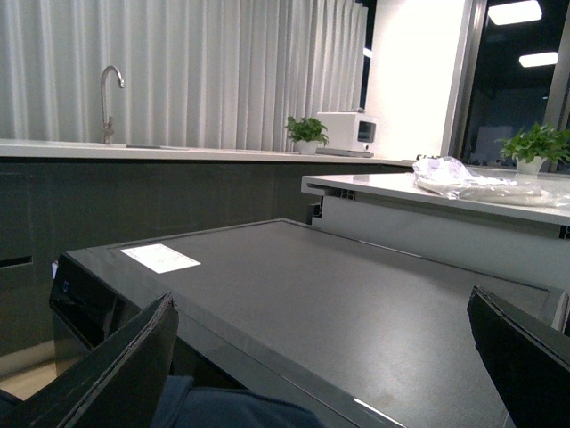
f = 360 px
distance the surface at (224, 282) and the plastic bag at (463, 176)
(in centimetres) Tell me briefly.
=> Approximately 57.5cm.
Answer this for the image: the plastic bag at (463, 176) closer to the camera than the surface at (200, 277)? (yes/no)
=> no
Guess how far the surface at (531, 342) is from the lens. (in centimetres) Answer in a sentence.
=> The depth is 7.7cm.
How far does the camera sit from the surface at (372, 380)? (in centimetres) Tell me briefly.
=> 33.2cm from the camera.
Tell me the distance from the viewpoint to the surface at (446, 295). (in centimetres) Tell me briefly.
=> 55.6cm or so.
